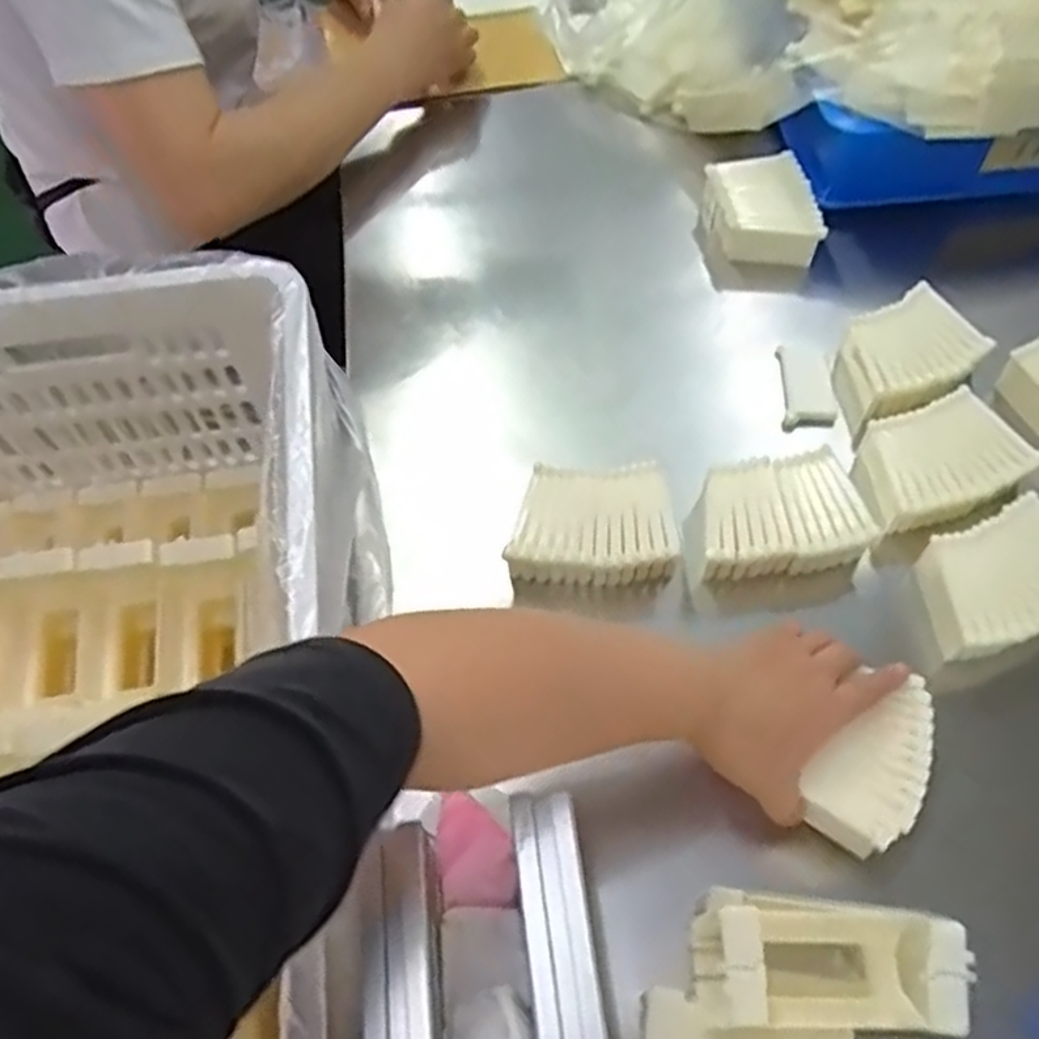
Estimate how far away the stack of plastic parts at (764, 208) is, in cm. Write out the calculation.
Edge pixels: (701, 211), (821, 212)
Real size: about 10.5 cm
Size in pixels = sqrt((821 - 701)^2 + (212 - 211)^2) = 120 px
Focal length: about 900 px
Distance from the camera = focal length * real size / size in pixels = 900 * 10.5 / 120 = 78.8 cm
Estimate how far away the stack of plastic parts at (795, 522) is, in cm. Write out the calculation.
Edge pixels: (687, 562), (878, 527)
Real size: about 13.9 cm
Size in pixels = sqrt((878 - 687)^2 + (562 - 527)^2) = 194 px
Distance from the camera = focal length * real size / size in pixels = 900 * 13.9 / 194 = 64.5 cm
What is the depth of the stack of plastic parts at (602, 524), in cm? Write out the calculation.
Edge pixels: (504, 549), (680, 549)
Real size: about 12.5 cm
Size in pixels = 680 - 504 = 176 px
Distance from the camera = focal length * real size / size in pixels = 900 * 12.5 / 176 = 63.9 cm
